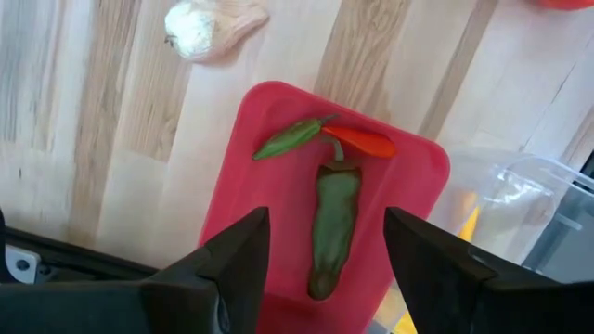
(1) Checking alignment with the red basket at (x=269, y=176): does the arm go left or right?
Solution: left
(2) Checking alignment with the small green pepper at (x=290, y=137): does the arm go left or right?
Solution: left
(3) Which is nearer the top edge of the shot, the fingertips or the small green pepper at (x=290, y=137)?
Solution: the small green pepper at (x=290, y=137)
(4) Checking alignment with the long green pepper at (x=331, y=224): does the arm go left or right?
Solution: right
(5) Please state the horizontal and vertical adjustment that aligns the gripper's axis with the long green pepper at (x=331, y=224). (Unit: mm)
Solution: right by 12 mm and down by 54 mm
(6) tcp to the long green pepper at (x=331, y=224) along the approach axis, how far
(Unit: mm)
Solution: 92 mm
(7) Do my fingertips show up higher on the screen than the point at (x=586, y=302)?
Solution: yes
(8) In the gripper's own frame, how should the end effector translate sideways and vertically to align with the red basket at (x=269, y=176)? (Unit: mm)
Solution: left by 35 mm and down by 31 mm
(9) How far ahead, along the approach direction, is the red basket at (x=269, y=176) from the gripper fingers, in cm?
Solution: 12.7 cm
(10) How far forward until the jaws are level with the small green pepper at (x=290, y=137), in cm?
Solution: 11.8 cm
